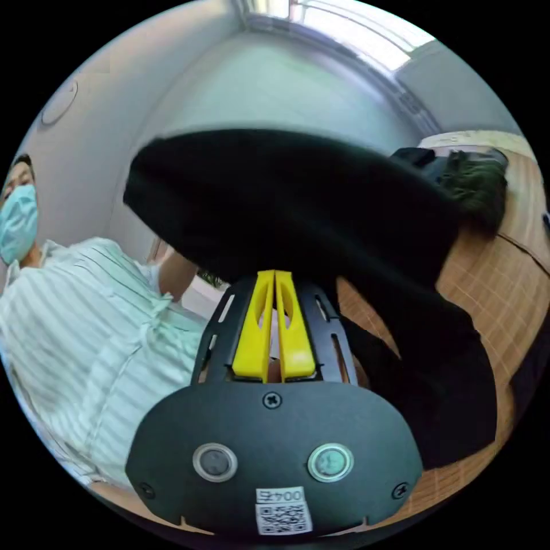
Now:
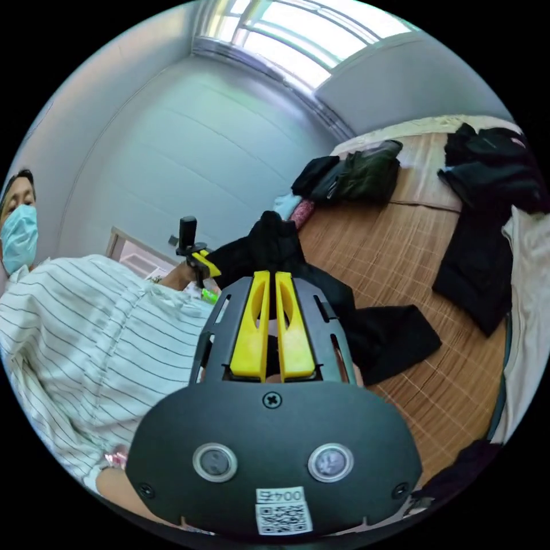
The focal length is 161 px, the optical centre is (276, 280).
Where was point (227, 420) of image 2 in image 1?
on the gripper
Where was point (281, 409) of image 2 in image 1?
on the gripper
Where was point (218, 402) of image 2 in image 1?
on the gripper
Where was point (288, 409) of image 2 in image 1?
on the gripper
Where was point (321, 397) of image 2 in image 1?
on the gripper
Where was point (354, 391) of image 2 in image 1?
on the gripper
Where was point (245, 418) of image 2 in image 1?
on the gripper
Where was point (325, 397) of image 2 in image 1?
on the gripper
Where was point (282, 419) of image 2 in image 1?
on the gripper
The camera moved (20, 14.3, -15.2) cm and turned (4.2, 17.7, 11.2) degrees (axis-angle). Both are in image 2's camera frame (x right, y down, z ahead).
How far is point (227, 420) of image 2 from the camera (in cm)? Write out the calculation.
In image 1: it moves with the camera, so can't triangulate
Estimated depth ≈ 3.9 cm
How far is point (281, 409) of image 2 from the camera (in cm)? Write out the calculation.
In image 1: it moves with the camera, so can't triangulate
Estimated depth ≈ 4.3 cm
